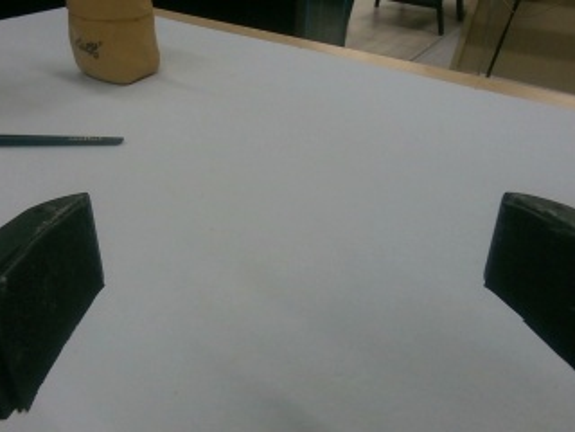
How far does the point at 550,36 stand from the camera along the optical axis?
127.3 centimetres

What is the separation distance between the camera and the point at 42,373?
0.06 metres

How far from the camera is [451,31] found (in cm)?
309.9

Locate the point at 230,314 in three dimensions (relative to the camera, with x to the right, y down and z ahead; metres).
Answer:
(-0.026, 0.044, 0.177)

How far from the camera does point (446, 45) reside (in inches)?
110.26

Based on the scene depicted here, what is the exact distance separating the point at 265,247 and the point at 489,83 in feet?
1.25

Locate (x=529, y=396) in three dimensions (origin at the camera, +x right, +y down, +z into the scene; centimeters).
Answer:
(9.2, 6.9, 15.3)

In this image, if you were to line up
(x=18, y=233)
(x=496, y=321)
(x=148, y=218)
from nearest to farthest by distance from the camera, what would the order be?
(x=18, y=233), (x=496, y=321), (x=148, y=218)

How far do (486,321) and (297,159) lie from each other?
15.7 cm

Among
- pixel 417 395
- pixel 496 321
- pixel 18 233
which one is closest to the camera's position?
pixel 18 233

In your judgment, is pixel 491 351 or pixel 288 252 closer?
pixel 491 351

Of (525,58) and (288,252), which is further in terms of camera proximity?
(525,58)

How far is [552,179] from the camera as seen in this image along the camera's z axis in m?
0.27

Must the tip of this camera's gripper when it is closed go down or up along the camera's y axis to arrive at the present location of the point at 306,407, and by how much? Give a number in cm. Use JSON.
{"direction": "down", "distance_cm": 6.5}

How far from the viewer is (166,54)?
1.435ft

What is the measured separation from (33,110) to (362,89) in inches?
11.74

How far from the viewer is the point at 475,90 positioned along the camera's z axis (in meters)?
0.39

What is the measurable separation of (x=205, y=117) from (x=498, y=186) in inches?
8.83

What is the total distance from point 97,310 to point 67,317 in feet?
0.37

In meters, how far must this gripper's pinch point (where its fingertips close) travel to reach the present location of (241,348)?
0.07

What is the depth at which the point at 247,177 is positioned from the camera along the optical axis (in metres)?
0.26

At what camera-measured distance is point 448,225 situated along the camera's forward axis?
9.07 inches

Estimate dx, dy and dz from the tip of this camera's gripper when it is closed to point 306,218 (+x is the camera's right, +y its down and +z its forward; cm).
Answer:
(0.8, -0.5, 11.7)

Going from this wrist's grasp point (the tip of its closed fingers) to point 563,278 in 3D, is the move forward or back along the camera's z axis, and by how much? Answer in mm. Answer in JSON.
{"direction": "back", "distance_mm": 38}

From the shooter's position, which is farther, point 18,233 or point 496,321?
point 496,321

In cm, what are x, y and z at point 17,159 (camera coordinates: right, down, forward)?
(-19.1, -4.0, 26.3)

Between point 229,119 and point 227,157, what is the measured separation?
5.8 centimetres
